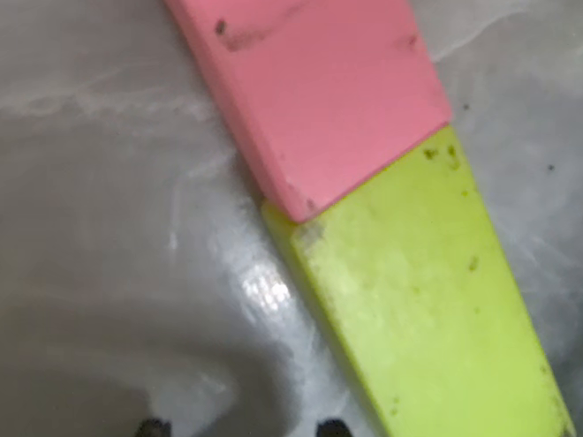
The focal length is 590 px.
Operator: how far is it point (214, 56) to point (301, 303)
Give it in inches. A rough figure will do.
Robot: 2
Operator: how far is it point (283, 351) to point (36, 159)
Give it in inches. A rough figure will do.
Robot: 2
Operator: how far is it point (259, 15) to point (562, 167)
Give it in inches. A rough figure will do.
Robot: 3
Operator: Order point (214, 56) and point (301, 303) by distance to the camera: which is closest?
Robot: point (214, 56)
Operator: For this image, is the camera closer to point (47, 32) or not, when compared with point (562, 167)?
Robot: Yes
